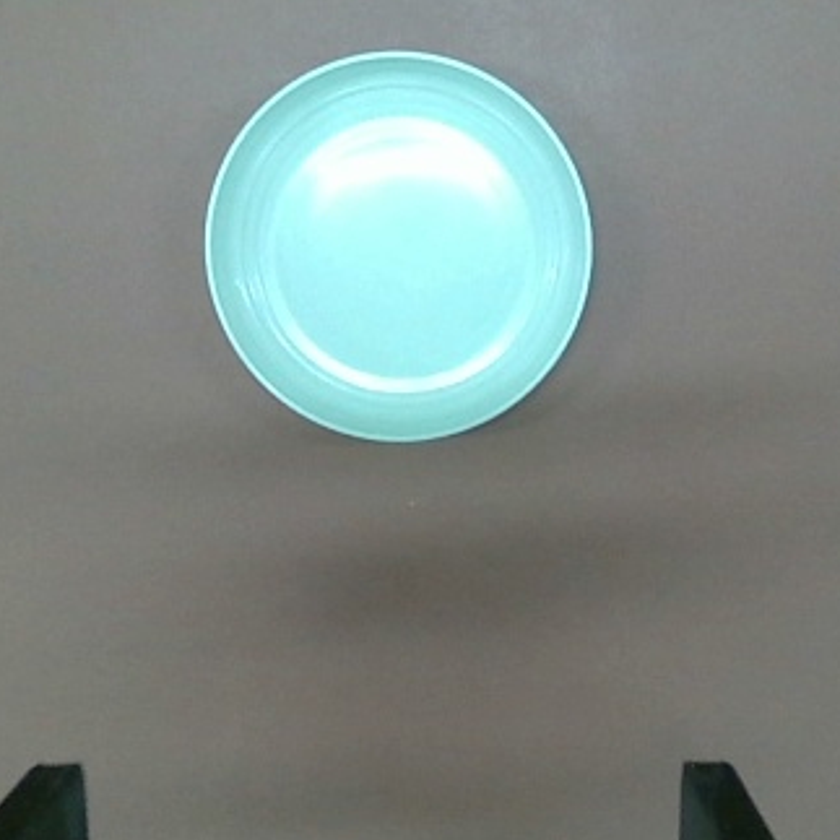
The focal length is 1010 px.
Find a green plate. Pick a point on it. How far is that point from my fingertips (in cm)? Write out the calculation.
Where the fingertips would meet: pixel (386, 785), depth ≈ 16.4 cm
Green plate: pixel (399, 230), depth ≈ 53.1 cm
Ahead = object depth − fingertip depth = 53.1 − 16.4 = 36.7 cm
Right of the fingertips ≈ -1.6 cm
Down from the fingertips ≈ -15.4 cm
Distance = √(ahead² + right² + down²) = √(36.7² + (-1.6)² + (-15.4)²) = 39.8 cm
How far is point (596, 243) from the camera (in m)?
0.54
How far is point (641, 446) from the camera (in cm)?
55.5
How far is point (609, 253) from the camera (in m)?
0.54
